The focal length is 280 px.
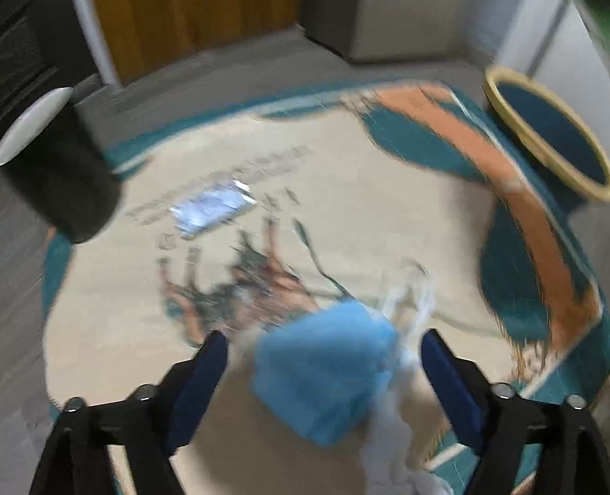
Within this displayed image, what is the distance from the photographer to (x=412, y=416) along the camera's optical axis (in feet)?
0.455

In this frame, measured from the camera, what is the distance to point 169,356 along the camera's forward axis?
0.158 m

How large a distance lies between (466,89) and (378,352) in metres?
0.994

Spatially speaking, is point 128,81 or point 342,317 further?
point 128,81

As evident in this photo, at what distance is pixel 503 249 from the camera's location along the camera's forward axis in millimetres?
193

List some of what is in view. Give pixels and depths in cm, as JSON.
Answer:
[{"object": "blue mask", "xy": [322, 374], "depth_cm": 12.5}]

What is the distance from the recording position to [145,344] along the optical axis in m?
0.161

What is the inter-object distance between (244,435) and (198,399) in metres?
0.082

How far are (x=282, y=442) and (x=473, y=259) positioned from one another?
0.186m

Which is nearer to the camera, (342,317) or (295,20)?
(342,317)

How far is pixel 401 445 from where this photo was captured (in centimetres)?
11.9

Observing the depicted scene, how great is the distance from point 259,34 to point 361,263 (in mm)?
893

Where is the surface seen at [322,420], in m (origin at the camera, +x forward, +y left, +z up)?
(0.116, -0.007, -0.082)

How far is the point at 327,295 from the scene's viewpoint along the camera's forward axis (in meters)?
0.180

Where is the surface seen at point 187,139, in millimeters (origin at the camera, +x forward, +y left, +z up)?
(242, 114, 105)

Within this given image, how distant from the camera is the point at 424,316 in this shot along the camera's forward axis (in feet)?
0.560

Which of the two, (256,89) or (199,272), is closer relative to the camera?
(199,272)

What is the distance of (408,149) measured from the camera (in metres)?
0.242
